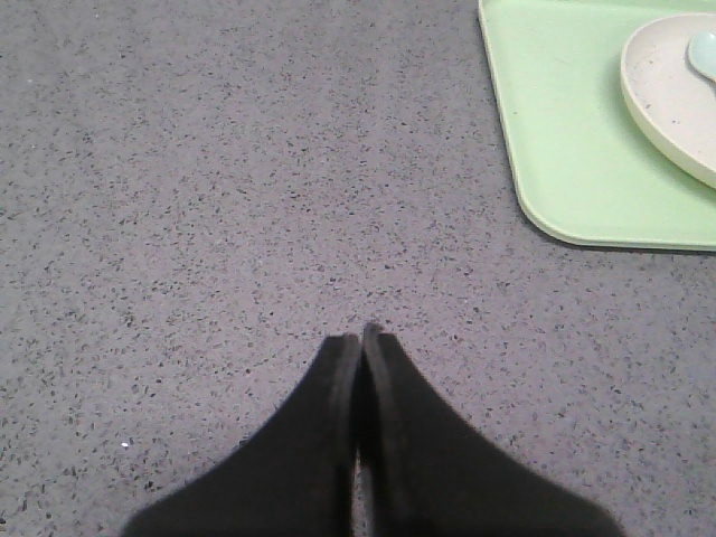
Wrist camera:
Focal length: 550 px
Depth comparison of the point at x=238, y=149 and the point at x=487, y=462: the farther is the point at x=238, y=149.
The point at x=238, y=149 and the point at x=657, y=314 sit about twenty-six centimetres from each other.
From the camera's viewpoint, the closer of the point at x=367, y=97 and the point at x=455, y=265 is the point at x=455, y=265.
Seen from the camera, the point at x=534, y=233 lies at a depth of thirty-two centimetres.
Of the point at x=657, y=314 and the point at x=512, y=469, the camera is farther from the point at x=657, y=314.
